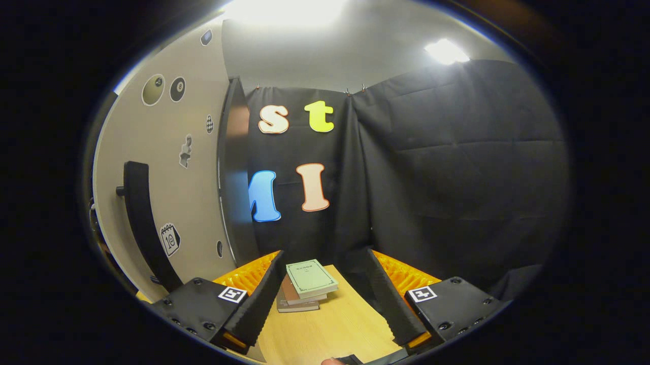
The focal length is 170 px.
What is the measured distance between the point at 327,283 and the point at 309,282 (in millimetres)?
70

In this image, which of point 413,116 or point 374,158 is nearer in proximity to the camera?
point 413,116

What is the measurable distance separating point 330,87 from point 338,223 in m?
1.12

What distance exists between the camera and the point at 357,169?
3.120 ft

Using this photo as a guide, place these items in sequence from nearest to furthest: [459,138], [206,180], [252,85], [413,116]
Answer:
[206,180], [459,138], [413,116], [252,85]

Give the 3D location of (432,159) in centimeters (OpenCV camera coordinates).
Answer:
(47.7, -13.2, 59.7)

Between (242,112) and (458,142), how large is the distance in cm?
87.9

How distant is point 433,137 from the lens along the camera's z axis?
0.58 m

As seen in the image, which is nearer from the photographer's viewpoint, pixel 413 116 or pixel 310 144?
pixel 413 116

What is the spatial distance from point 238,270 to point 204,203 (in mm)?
235

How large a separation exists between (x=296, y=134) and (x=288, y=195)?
1.382ft

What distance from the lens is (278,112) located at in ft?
2.91

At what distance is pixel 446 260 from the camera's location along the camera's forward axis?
1.658ft

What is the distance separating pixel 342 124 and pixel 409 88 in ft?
1.70

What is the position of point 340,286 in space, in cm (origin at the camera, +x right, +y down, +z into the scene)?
(6.7, 50.6, 58.3)

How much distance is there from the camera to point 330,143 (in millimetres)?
968

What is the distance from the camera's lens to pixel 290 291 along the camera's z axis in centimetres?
49.7

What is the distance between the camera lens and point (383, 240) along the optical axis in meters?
0.80

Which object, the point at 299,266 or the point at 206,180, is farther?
the point at 299,266

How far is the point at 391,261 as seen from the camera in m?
0.11

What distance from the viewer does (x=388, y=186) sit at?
2.622 feet

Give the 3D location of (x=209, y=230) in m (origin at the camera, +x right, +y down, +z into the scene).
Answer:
(-0.234, 0.101, 0.251)

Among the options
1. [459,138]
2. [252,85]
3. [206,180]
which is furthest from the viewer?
[252,85]
